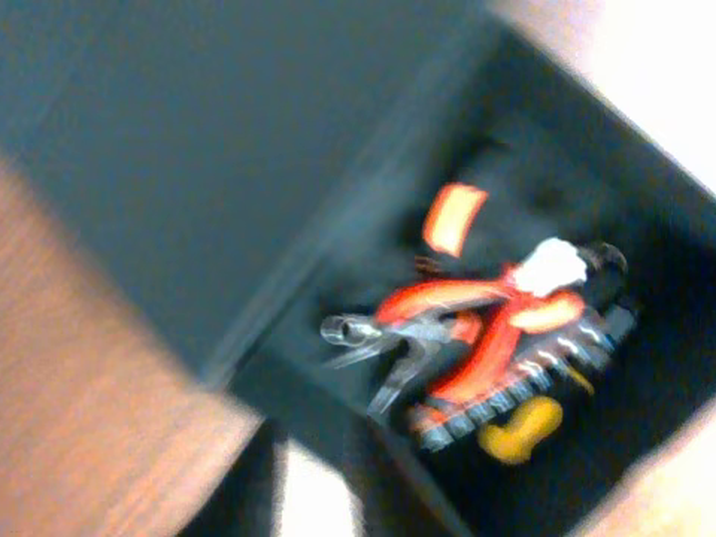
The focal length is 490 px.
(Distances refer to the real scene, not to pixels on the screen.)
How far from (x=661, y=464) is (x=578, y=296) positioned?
0.139m

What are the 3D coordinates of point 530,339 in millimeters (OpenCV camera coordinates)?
(94, 39, 274)

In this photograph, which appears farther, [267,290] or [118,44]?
[118,44]

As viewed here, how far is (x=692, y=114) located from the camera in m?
0.271

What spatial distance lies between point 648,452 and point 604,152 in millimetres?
139

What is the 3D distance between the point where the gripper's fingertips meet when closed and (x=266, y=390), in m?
0.161

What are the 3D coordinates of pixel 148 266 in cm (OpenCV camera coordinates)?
(-10.0, -0.1, 22.4)

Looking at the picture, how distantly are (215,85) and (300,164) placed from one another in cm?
6.1

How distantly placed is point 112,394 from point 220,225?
16.2 cm

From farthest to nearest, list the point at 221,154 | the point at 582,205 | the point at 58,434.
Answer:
the point at 58,434 > the point at 582,205 > the point at 221,154

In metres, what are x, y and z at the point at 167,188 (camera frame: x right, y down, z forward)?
(-0.090, -0.038, 0.223)

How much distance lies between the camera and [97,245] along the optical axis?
239mm

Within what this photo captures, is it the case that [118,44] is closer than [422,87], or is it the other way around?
[422,87]

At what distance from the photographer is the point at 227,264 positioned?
207 mm

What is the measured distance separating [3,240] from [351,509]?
0.905 ft

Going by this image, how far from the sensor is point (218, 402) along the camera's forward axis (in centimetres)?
29.9

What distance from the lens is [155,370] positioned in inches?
11.55

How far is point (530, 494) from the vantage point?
26.8 cm

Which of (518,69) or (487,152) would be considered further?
(487,152)

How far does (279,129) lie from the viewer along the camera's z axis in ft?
0.659

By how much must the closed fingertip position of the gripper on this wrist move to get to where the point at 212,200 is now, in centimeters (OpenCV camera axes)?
(-5.7, -6.4, 11.7)

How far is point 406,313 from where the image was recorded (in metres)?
0.276

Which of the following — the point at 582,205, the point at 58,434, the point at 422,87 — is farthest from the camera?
the point at 58,434

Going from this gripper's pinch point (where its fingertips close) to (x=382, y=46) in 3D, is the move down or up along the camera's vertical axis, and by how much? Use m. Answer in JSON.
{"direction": "up", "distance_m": 0.120}

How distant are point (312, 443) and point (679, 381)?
0.588 ft

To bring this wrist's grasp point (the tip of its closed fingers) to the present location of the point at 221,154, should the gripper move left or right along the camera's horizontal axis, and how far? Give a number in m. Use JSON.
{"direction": "left", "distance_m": 0.053}

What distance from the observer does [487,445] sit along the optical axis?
0.956 ft
